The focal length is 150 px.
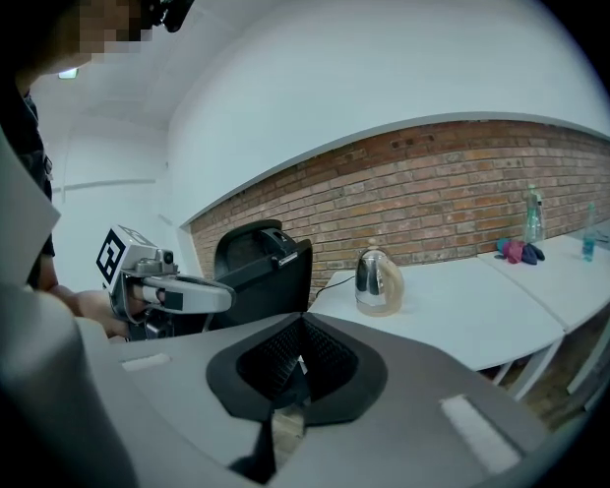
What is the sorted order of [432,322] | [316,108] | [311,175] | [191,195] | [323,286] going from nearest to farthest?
1. [432,322]
2. [316,108]
3. [311,175]
4. [323,286]
5. [191,195]

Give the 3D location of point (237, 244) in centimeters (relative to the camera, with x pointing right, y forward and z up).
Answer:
(-20.8, 43.8, -0.2)

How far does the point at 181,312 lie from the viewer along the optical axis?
12.4 centimetres

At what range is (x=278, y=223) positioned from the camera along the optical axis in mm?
561

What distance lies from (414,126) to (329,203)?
0.630 meters

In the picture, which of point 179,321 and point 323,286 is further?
point 323,286

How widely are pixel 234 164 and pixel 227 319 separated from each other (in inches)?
39.69

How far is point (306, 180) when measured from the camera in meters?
0.874

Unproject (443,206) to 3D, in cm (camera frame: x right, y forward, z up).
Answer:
(68.1, 57.0, 18.2)

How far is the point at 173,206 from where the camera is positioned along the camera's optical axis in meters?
1.617

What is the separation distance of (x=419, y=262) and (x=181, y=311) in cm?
92.0

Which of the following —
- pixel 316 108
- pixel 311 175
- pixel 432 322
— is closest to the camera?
pixel 432 322

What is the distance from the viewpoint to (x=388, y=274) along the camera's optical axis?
395 millimetres

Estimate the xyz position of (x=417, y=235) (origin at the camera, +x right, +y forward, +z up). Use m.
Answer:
(0.575, 0.660, 0.040)

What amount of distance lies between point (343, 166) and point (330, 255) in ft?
1.714

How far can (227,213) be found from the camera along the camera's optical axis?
1285mm

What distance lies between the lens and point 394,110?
1.510 ft

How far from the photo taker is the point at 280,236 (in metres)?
0.457

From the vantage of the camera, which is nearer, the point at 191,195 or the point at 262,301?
the point at 262,301

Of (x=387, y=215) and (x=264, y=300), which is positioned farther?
(x=387, y=215)

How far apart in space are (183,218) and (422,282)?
224.6cm

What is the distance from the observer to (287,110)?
670 mm

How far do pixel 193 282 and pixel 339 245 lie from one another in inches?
30.66
